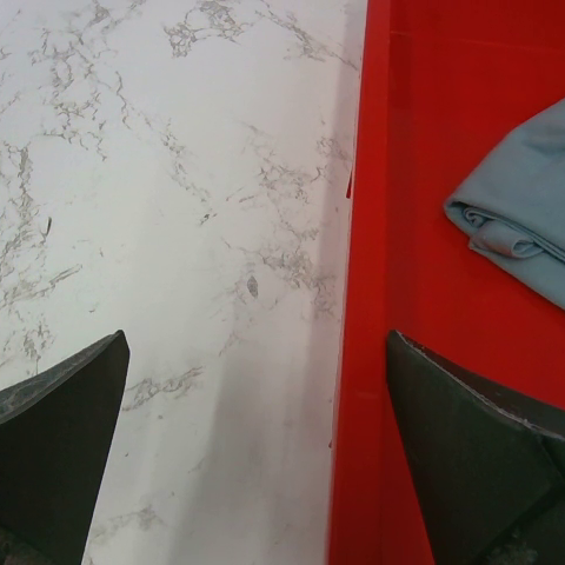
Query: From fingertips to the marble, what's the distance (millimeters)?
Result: 200 millimeters.
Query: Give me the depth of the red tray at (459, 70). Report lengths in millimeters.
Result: 354 millimeters.
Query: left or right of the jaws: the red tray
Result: Right.
